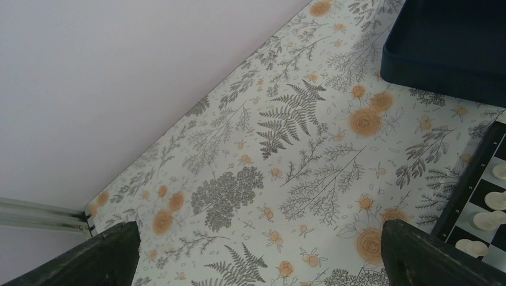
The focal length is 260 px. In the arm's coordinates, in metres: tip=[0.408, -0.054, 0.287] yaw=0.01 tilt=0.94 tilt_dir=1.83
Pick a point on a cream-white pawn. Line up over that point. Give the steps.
Cream-white pawn: pixel (475, 248)
Spot straight below the gripper: (332, 260)
Error right in the image ≈ 0.148 m
Error up in the image ≈ 0.007 m
Image right, in the arm's axes = (cos(yaw), sin(yaw)) = (cos(0.01), sin(0.01)) = (1.000, 0.010)
Image up, in the arm's axes = (-sin(yaw), cos(yaw)) = (-0.010, 1.000)
Move = error right * image right + error up * image up = 0.148 * (1.000, 0.010) + 0.007 * (-0.010, 1.000) = (0.148, 0.008) m
Goal = tip + move = (0.408, -0.054) + (0.148, 0.008) = (0.556, -0.046) m
Length of the move = sqrt(0.148^2 + 0.008^2) = 0.148 m
Already lined up (within 0.02 m)? 0.148 >= 0.02, so no
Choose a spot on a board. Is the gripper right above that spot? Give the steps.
Board: pixel (456, 229)
Spot straight below the gripper: (332, 260)
Error right in the image ≈ 0.138 m
Error up in the image ≈ 0.028 m
Image right, in the arm's axes = (cos(yaw), sin(yaw)) = (cos(0.01), sin(0.01)) = (1.000, 0.010)
Image up, in the arm's axes = (-sin(yaw), cos(yaw)) = (-0.010, 1.000)
Move = error right * image right + error up * image up = 0.138 * (1.000, 0.010) + 0.028 * (-0.010, 1.000) = (0.138, 0.029) m
Goal = tip + move = (0.408, -0.054) + (0.138, 0.029) = (0.546, -0.025) m
Length of the move = sqrt(0.138^2 + 0.029^2) = 0.141 m
Lined up (within 0.02 m)? 0.141 >= 0.02, so no
